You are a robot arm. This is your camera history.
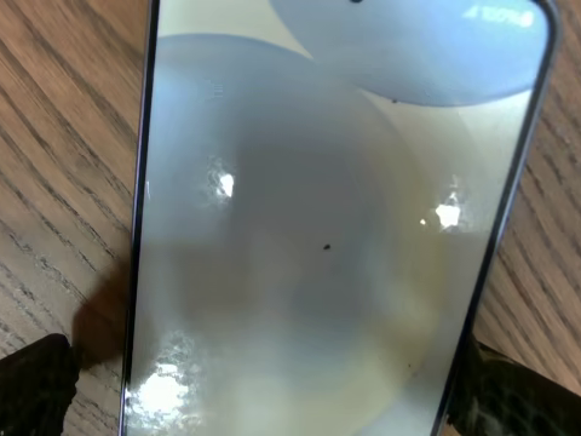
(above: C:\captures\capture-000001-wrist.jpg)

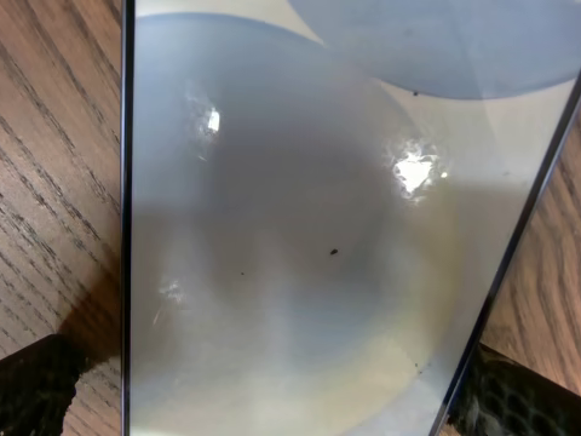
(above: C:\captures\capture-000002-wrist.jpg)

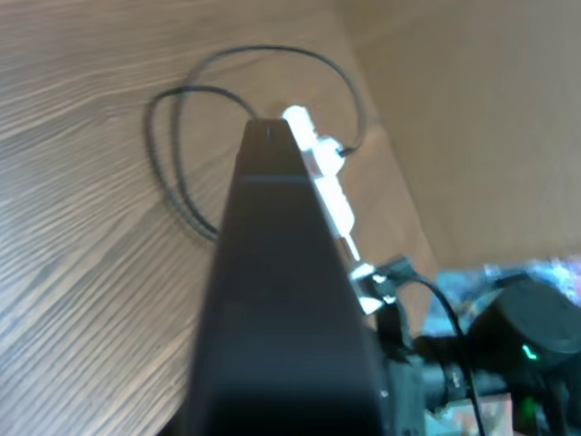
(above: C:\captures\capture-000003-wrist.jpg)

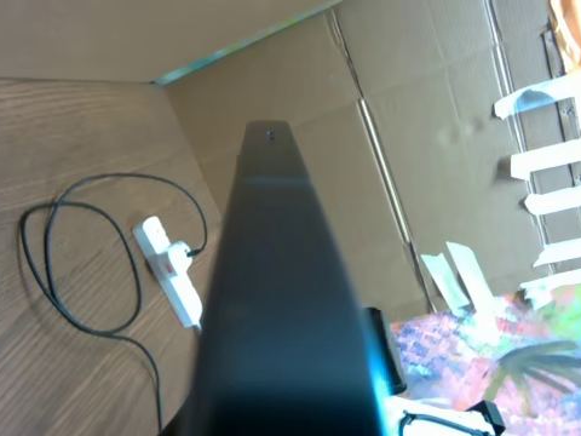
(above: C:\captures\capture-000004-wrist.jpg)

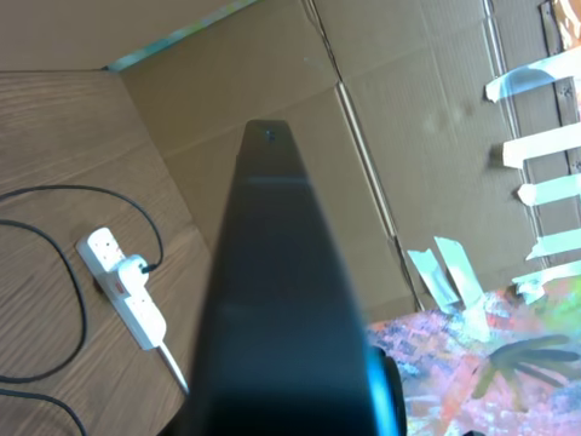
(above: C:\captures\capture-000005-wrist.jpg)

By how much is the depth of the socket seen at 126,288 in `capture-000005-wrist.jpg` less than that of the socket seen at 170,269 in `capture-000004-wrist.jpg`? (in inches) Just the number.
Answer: 3.6
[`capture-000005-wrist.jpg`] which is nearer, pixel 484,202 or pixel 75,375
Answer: pixel 75,375
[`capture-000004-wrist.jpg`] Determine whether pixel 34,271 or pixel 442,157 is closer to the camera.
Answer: pixel 34,271
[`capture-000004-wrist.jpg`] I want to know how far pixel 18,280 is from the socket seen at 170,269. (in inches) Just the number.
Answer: 9.9
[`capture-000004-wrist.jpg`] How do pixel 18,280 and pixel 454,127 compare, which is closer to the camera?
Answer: pixel 18,280
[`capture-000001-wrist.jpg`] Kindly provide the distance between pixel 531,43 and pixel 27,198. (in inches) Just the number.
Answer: 4.5
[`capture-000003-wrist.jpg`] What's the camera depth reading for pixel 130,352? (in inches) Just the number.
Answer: 12.9
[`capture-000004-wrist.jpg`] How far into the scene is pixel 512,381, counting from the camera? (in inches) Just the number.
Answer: 44.9
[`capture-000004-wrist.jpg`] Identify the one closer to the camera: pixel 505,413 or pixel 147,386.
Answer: pixel 147,386
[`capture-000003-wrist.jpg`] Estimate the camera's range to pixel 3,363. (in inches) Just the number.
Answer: 9.9
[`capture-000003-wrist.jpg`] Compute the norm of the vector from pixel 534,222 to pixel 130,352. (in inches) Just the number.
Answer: 33.7
